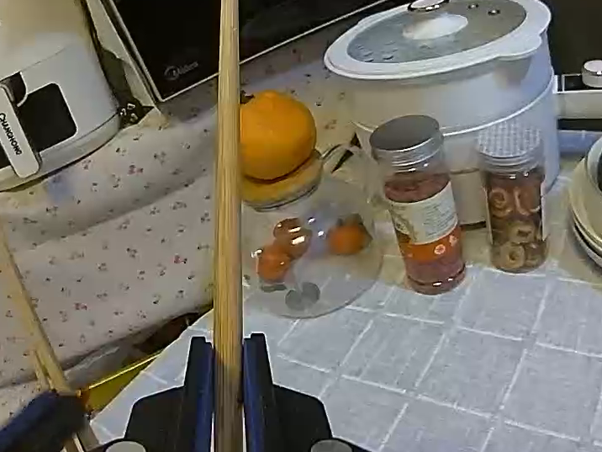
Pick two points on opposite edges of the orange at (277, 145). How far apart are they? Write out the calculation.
Real size ≈ 7.2 cm
Edge pixels: (277, 92), (277, 178)
Apparent size = 178 - 92 = 86 px
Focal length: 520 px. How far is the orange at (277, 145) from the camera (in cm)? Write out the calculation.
Depth = focal length * real size / apparent size = 520 * 7.2 / 86 = 43.5 cm
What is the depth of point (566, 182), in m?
0.455
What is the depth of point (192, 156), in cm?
66.1
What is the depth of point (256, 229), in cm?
47.2
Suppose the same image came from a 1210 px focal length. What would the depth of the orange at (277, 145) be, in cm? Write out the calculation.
Depth = focal length * real size / apparent size = 1210 * 7.2 / 86 = 101.3 cm
